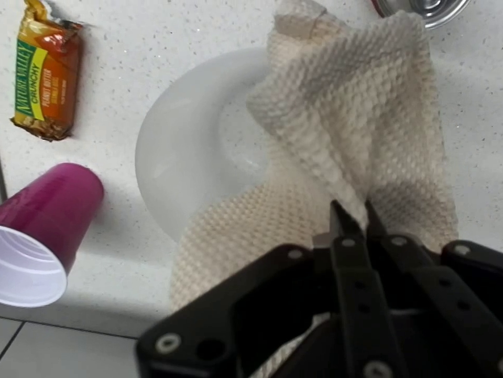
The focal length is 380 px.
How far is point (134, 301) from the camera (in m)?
0.509
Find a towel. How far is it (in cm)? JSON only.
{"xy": [343, 103], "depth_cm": 15.7}
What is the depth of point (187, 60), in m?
0.326
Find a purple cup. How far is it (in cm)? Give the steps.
Location: (10, 252)
Edges: (8, 199), (65, 289)
Span in the image = √((65 − 8)² + (289 − 199)²) = 107 px
Actual span ≈ 8.8 cm
Depth = focal length × actual span / span in the image = 380 × 8.8 / 107 = 31.3 cm
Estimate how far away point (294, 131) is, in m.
0.154
